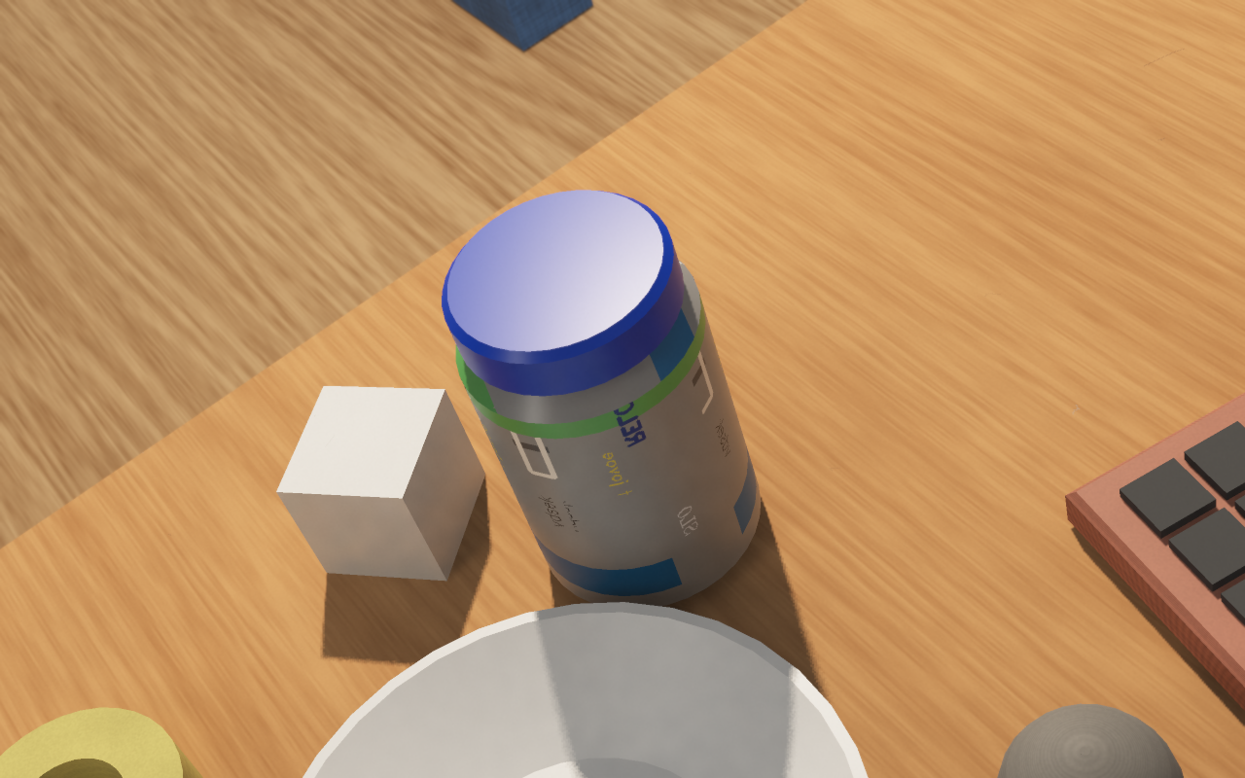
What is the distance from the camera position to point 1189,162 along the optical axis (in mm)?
535

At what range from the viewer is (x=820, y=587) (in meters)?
0.468

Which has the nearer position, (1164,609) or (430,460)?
(1164,609)

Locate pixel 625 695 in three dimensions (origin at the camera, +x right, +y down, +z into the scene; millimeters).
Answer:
(1, 75, 447)

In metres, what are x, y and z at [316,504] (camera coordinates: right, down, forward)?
(-0.081, 0.031, 0.485)

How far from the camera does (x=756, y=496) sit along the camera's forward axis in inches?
18.80

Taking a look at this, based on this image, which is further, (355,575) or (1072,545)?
(355,575)

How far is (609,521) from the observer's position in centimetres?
44.2

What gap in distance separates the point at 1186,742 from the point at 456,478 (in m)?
0.203

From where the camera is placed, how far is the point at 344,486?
0.481 metres

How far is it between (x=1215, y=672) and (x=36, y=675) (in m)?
0.316

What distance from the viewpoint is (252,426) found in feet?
1.834

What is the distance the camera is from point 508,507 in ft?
1.679

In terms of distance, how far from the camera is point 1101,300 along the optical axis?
20.01 inches

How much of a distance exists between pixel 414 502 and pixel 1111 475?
0.585 ft

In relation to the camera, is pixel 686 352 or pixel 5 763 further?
pixel 5 763

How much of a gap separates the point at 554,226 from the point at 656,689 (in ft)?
0.377
